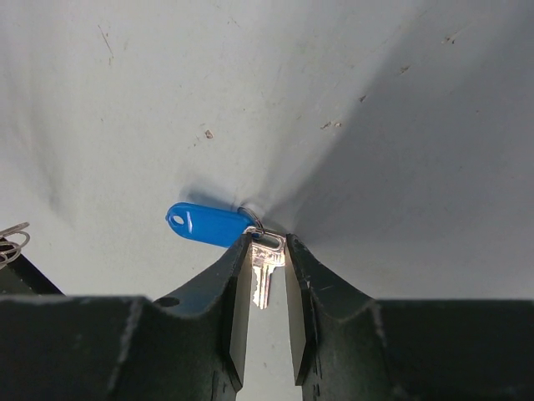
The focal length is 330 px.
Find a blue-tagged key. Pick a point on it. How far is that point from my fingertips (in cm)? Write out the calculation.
Where the fingertips would meet: at (268, 239), depth: about 14.9 cm
Blue-tagged key: at (206, 225), depth: about 16.7 cm
Ahead = object depth - fingertip depth = 16.7 - 14.9 = 1.8 cm
Right of the fingertips: about -3.2 cm
Down from the fingertips: about -0.5 cm
Straight-line distance = sqrt(ahead^2 + right^2 + down^2) = sqrt(1.8^2 + (-3.2)^2 + (-0.5)^2) = 3.7 cm
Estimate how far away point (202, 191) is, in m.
0.171
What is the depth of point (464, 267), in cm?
12.4
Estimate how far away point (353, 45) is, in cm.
11.1
